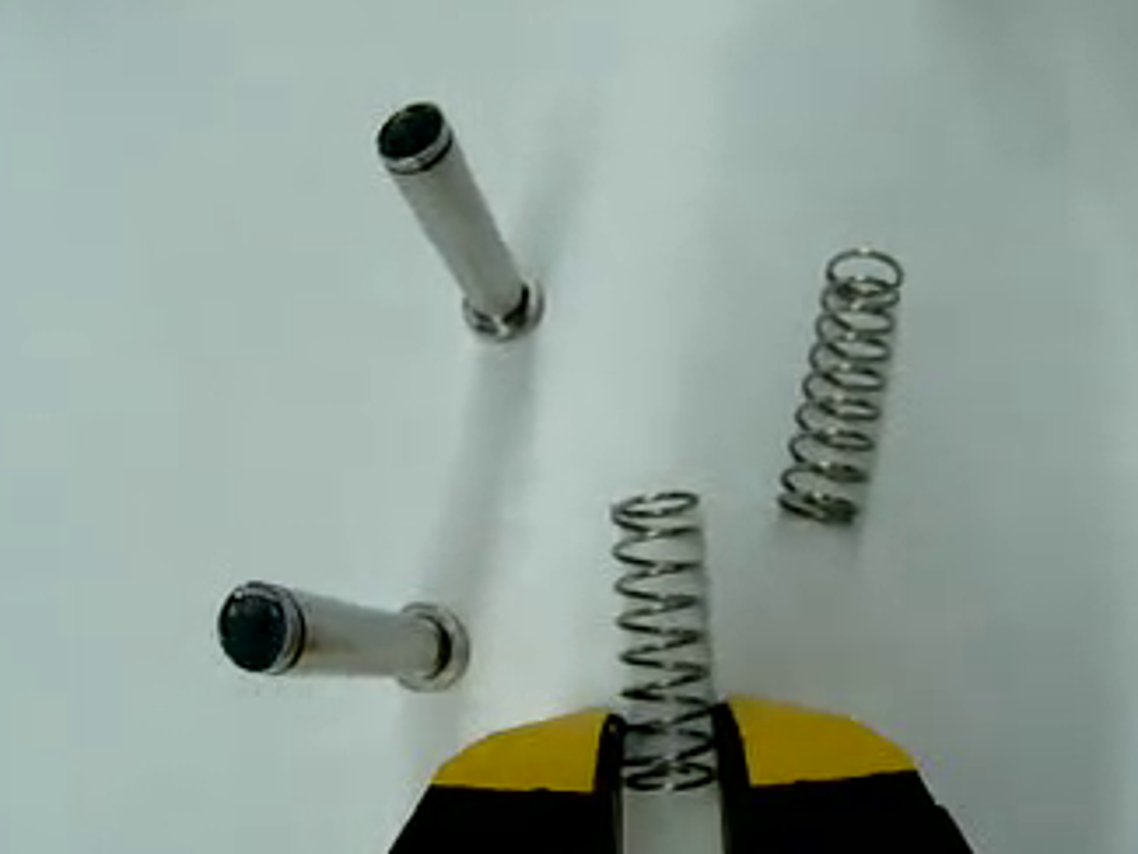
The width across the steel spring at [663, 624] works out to 1.7 cm.
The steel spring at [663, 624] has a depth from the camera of 13.3 cm.
